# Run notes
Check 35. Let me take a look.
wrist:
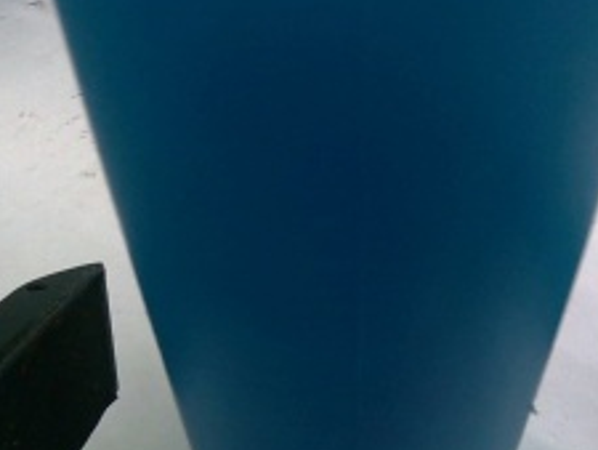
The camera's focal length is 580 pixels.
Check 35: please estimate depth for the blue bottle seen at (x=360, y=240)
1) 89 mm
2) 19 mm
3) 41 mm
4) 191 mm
3)
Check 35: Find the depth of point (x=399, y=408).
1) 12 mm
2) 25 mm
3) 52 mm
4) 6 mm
3)
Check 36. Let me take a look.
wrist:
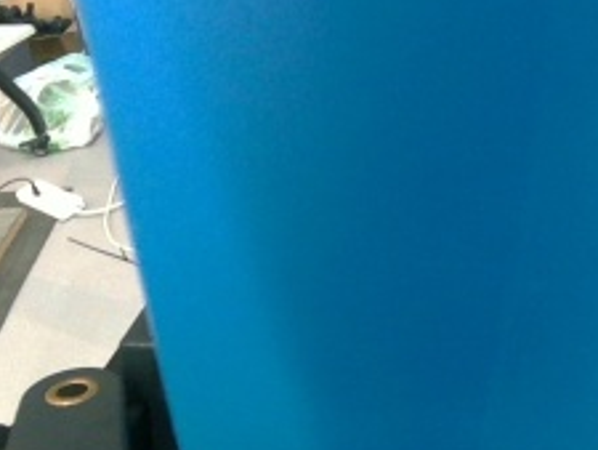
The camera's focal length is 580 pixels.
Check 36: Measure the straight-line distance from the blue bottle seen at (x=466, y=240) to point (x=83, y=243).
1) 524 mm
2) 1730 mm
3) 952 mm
2)
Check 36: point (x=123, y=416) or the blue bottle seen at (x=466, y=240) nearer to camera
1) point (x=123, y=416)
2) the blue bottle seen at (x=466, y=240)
2)
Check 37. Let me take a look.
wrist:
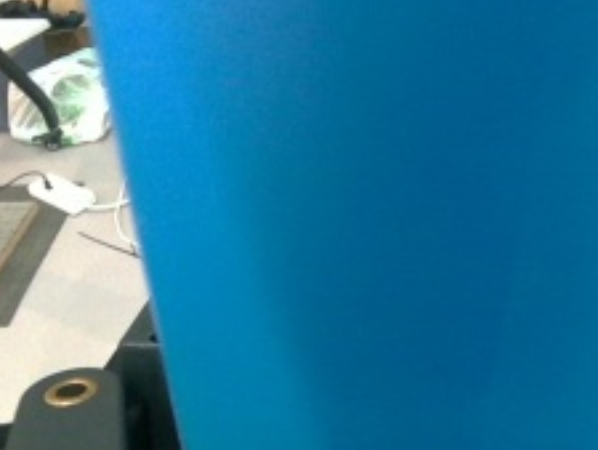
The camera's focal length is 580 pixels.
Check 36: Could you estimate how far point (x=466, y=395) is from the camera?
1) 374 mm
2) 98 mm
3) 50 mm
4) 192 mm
3)
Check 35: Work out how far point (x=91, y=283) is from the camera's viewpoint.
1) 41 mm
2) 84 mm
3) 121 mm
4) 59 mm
2)
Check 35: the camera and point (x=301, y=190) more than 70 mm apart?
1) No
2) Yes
1)
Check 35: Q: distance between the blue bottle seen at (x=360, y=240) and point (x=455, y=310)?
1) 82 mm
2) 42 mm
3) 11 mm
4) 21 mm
3)
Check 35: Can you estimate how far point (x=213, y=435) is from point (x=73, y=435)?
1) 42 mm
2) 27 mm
2)
